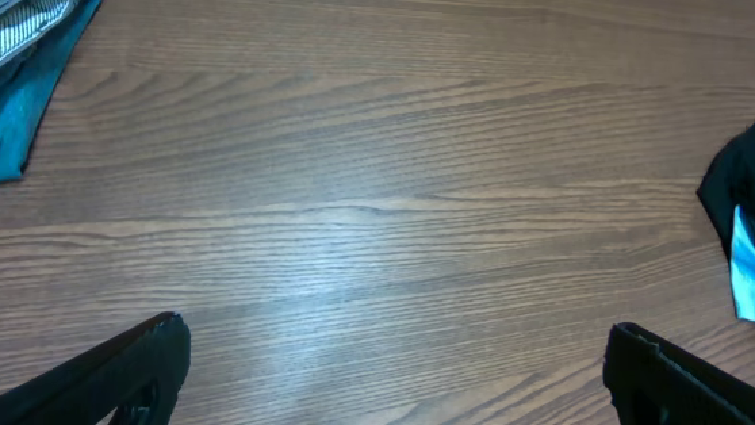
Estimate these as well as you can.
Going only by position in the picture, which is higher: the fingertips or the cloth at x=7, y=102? the cloth at x=7, y=102
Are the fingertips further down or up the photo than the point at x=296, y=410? up
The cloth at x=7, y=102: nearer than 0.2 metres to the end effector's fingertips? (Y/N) N
